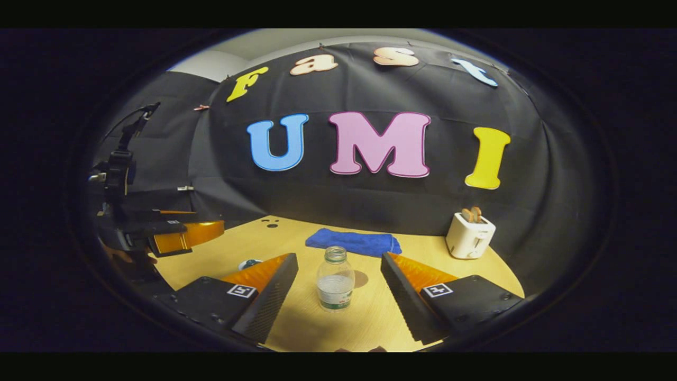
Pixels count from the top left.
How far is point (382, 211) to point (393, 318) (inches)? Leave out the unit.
19.0
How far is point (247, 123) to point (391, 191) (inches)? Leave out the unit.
31.7
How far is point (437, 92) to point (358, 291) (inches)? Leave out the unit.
33.0
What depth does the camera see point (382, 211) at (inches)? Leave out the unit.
26.7
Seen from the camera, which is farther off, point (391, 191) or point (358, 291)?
point (391, 191)
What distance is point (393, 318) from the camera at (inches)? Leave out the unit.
10.0
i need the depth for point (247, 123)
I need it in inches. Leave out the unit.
28.1
